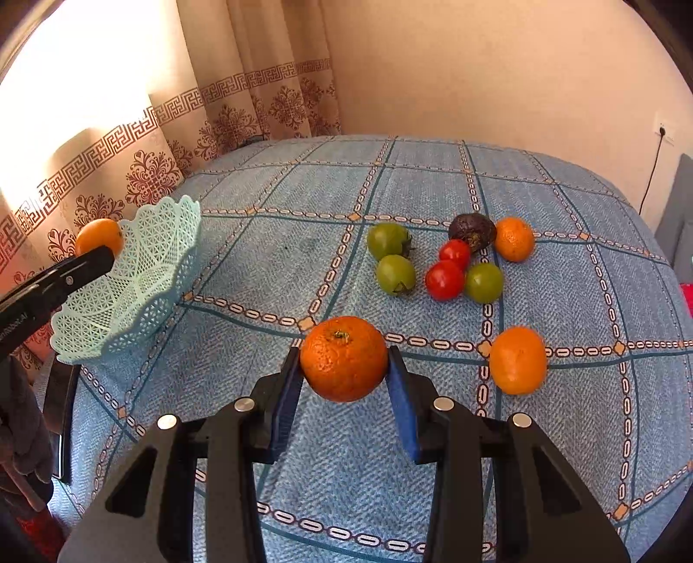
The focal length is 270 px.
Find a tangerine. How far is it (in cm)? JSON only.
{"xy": [343, 357], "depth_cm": 9.9}
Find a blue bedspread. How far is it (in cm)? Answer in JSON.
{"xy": [433, 182], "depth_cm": 29.1}
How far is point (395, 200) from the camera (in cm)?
27.1
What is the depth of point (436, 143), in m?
0.392
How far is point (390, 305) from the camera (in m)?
0.191
